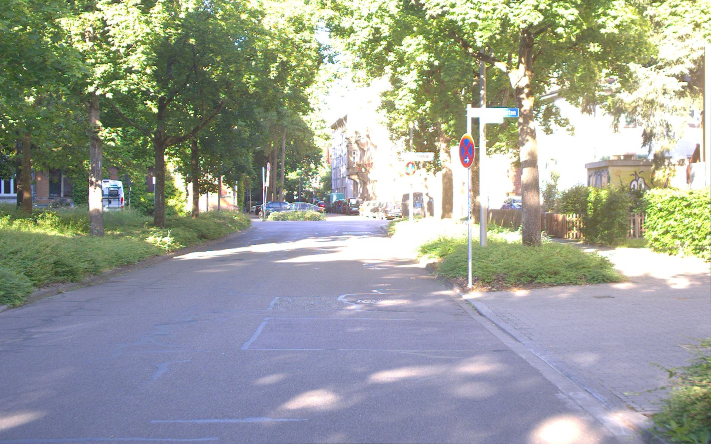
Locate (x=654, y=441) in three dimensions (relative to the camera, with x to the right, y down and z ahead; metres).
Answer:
(1.88, 1.39, 7.90)

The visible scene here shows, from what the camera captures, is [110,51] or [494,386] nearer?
[494,386]

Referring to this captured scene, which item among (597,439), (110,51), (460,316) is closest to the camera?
(597,439)

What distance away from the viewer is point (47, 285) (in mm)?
22023

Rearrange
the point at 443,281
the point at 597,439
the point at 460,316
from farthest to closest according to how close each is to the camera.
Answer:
the point at 443,281 > the point at 460,316 > the point at 597,439

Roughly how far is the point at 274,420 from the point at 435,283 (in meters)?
15.4

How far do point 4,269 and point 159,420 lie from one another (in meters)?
11.2

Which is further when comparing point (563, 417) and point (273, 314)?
point (273, 314)

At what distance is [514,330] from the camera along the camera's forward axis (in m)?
15.6

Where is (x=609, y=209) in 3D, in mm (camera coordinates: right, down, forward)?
(7521, -243, 37263)

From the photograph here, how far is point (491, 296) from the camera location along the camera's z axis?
814 inches

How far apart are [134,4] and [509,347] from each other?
2537 cm

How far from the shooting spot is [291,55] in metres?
40.6

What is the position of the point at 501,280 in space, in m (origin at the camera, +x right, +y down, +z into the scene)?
(2.56, 1.08, 21.96)

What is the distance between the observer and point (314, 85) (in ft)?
163

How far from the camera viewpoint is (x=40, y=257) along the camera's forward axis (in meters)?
22.0

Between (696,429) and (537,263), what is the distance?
14.5 meters

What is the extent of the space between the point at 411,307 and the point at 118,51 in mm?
18518

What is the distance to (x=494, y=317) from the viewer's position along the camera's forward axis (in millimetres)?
17454

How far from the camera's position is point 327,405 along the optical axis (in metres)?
9.57

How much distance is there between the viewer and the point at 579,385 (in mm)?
10773

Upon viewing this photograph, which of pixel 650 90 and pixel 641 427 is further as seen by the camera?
pixel 650 90

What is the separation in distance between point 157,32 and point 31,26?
947 cm
